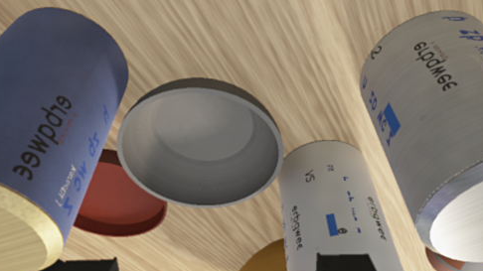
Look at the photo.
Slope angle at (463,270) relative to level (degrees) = 29
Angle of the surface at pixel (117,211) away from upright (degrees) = 90
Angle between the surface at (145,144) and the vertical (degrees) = 35
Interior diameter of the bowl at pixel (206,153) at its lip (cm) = 9.3
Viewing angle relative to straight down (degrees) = 41
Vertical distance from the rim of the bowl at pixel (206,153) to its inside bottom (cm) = 2.9
